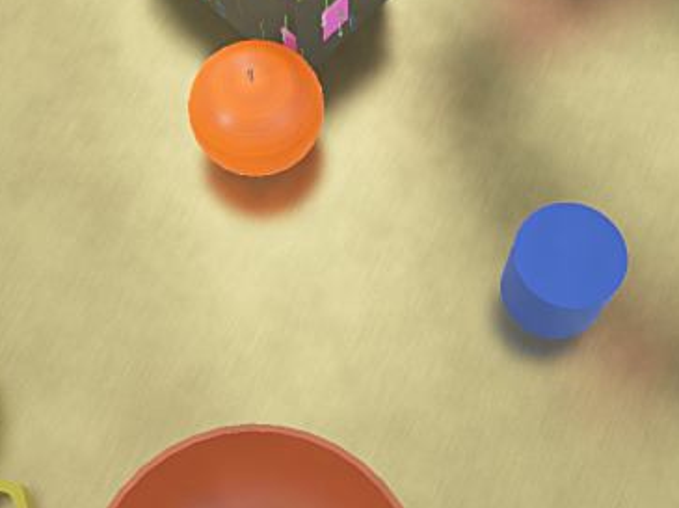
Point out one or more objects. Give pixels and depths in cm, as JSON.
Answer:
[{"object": "cylinder", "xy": [562, 270], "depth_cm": 51.8}]

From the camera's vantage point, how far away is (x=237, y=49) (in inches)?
21.52

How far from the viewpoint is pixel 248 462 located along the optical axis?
1.694ft

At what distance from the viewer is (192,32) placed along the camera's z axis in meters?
0.611

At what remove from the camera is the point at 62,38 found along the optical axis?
611 millimetres

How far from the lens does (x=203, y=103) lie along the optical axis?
54.1 centimetres

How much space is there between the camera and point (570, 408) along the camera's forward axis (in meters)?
0.547

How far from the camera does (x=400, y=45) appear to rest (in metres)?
0.608
